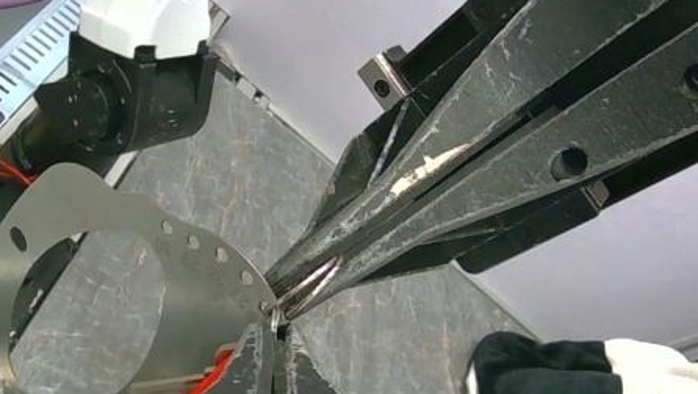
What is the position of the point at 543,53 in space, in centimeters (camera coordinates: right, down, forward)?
(4.5, -3.3, 16.9)

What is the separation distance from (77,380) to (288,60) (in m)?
0.451

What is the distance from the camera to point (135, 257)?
495 mm

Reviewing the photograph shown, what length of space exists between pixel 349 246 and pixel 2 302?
114mm

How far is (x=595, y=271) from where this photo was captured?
872 millimetres

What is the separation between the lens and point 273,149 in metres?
0.678

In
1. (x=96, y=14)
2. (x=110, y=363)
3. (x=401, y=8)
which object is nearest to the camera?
(x=96, y=14)

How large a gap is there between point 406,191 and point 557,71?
0.045 m

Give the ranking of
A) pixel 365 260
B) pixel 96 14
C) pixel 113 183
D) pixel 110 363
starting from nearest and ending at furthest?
1. pixel 365 260
2. pixel 96 14
3. pixel 110 363
4. pixel 113 183

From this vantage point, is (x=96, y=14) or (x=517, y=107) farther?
(x=96, y=14)

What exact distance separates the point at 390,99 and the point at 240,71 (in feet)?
1.889

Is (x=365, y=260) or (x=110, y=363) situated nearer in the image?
(x=365, y=260)

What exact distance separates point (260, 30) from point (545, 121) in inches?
24.02

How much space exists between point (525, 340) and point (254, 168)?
0.349 metres

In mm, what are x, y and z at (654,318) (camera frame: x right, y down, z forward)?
(393, 159, 905)

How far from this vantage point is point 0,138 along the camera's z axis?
46.1cm

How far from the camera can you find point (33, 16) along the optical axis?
54.3 cm

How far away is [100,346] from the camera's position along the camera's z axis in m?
0.437

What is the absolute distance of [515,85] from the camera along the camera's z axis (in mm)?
170

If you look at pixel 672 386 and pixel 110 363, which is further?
pixel 672 386

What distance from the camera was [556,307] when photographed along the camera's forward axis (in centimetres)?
92.3

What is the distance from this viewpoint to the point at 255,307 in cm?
16.4

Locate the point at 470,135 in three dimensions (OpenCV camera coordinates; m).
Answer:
(0.029, -0.015, 0.170)
